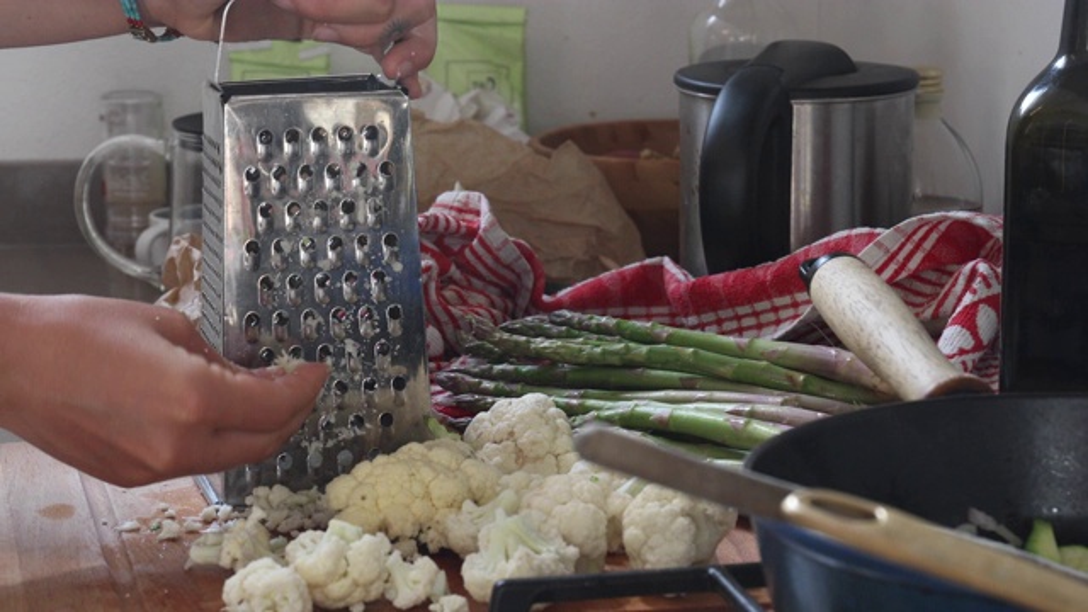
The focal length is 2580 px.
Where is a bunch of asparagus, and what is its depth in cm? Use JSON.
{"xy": [660, 376], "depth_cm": 139.4}
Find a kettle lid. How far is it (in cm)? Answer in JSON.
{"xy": [804, 89], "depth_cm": 161.4}
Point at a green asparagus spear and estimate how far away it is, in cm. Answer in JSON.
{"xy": [674, 362], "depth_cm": 139.4}
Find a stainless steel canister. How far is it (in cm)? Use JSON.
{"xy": [789, 152], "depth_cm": 157.4}
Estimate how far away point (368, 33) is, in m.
1.418
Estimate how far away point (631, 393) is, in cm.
139.1
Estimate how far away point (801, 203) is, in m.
1.647
